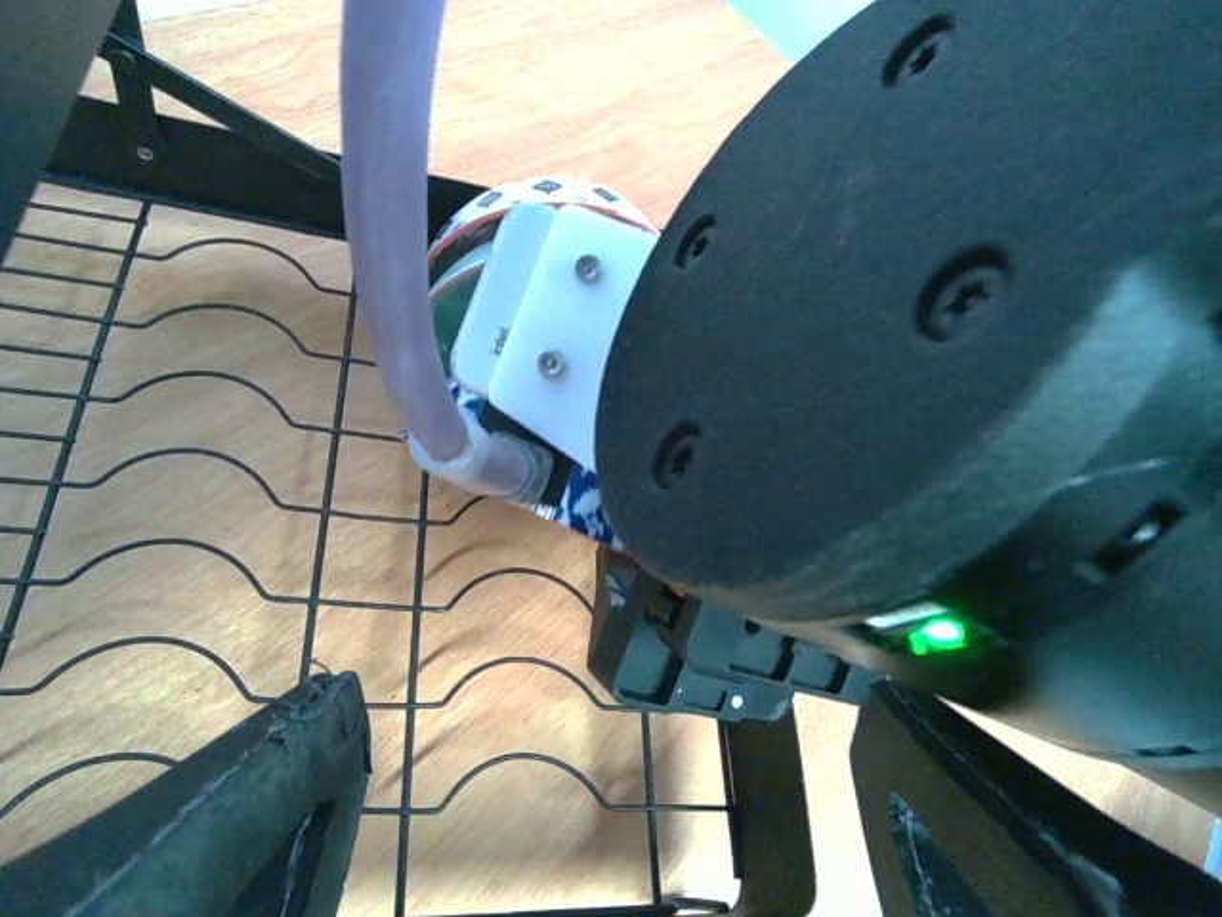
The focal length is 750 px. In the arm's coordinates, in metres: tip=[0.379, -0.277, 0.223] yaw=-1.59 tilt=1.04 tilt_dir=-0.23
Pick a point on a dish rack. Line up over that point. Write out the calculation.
Dish rack: at (172, 291)
Going straight down, the gripper lands at: (610, 717)
Gap right in the image ≈ -0.134 m
Gap up in the image ≈ 0.203 m
Image right, in the arm's axes = (cos(yaw), sin(yaw)) = (cos(-1.59), sin(-1.59)) = (-0.019, -1.000)
Image up, in the arm's axes = (-sin(yaw), cos(yaw)) = (1.000, -0.019)
Move = gap right × image right + gap up × image up = -0.134 × (-0.019, -1.000) + 0.203 × (1.000, -0.019) = (0.206, 0.130) m
Target = tip + move = (0.379, -0.277) + (0.206, 0.130) = (0.585, -0.147) m
Length of the move = √(0.206² + 0.130²) = 0.244 m
Lined up already (within 0.02 m)? 0.244 ≥ 0.02, so no
